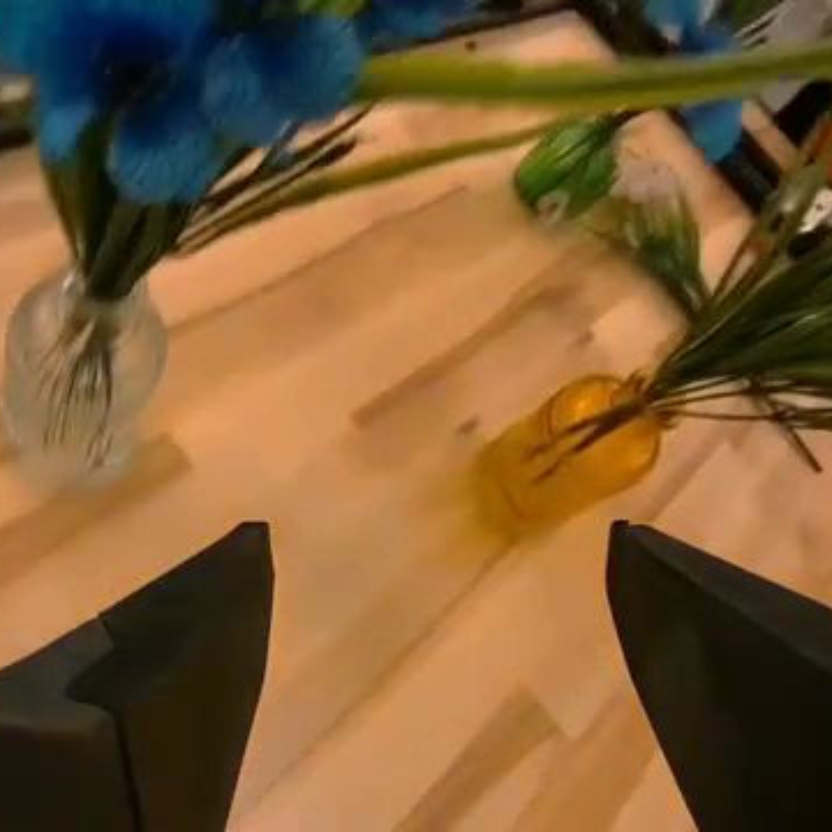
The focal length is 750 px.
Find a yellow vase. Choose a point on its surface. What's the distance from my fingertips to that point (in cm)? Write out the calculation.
Where the fingertips would meet: pixel (447, 555), depth ~ 11.0 cm
Yellow vase: pixel (544, 477), depth ~ 40.5 cm
Ahead = object depth - fingertip depth = 40.5 - 11.0 = 29.5 cm
Right of the fingertips ~ 7.9 cm
Down from the fingertips ~ 0.9 cm
Straight-line distance = sqrt(ahead**2 + right**2 + down**2) = sqrt(29.5**2 + 7.9**2 + 0.9**2) = 30.6 cm
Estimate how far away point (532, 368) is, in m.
0.518
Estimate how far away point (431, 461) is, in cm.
44.9
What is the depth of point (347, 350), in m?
0.456
